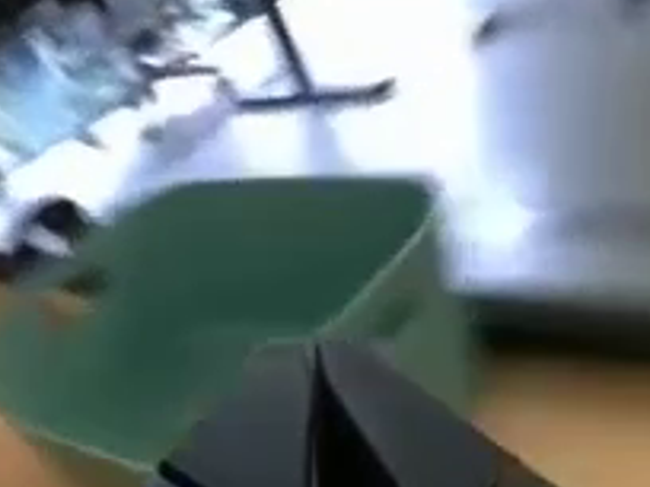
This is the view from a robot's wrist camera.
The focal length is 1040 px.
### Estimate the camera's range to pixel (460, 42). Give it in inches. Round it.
I'd estimate 139 inches.

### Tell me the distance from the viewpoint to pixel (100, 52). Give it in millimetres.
Estimated at 4027 millimetres.

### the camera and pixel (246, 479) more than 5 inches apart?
no

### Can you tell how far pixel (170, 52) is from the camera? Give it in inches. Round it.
Approximately 167 inches.

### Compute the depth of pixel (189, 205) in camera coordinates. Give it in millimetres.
Roughly 496 millimetres.

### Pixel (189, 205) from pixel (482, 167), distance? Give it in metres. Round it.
Around 2.19 metres.

